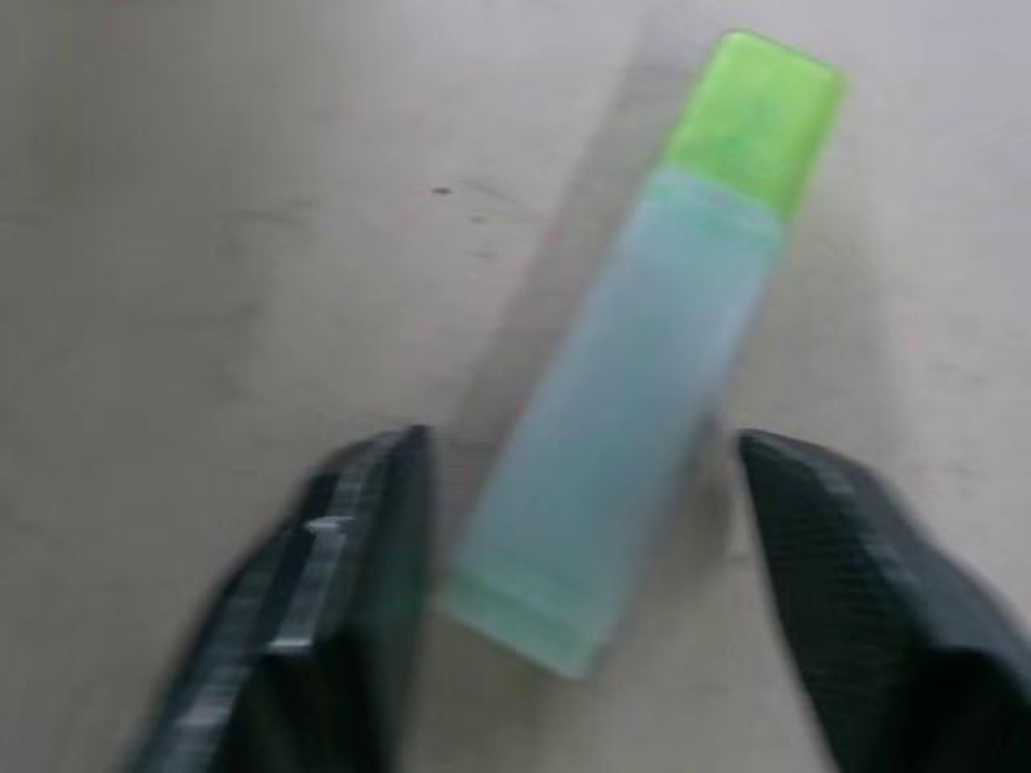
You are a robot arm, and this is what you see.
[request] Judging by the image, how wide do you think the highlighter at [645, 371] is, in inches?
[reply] I'd put it at 1.0 in.
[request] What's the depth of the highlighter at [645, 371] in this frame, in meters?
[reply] About 0.098 m.
